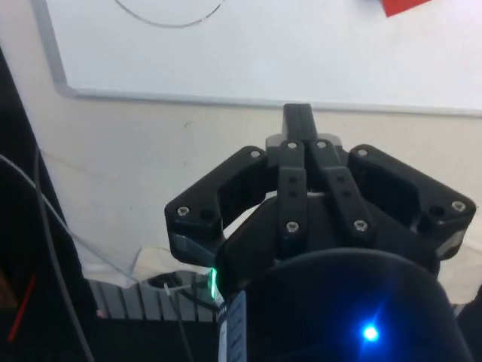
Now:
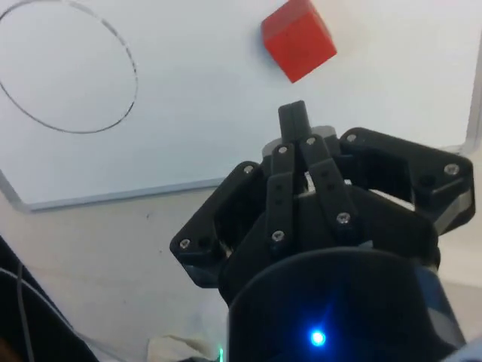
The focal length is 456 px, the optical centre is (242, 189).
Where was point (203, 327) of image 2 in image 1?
hidden
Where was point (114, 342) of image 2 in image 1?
[105, 246]
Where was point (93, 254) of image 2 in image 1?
[117, 153]
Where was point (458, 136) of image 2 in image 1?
out of view
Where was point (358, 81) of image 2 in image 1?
[427, 32]
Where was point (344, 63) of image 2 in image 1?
[422, 12]
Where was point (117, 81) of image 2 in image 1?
out of view
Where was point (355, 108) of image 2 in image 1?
[415, 57]
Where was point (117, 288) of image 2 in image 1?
[128, 192]
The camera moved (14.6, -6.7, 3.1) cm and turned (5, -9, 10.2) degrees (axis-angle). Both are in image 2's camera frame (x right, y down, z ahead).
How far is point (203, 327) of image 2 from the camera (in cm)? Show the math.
Same point in image 1: hidden, so can't triangulate
Estimated depth ≈ 82.5 cm
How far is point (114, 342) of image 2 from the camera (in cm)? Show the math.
Same point in image 1: (105, 246)
Lens distortion: small
Without the rotation = (105, 246) rotated by (-5, 9, -10.2) degrees = (194, 301)
Shift in x = 194 - 114 = 80 px
Pixels from centre = 194 - 242 = -48 px
Depth = (focal length * move right - pixels from centre * move ahead) / shift = (456 * 14.6 - (-48) * 3.1) / 80 = (6657.6 - (-148.8)) / 80 = 6806.4 / 80 = 85.1 cm
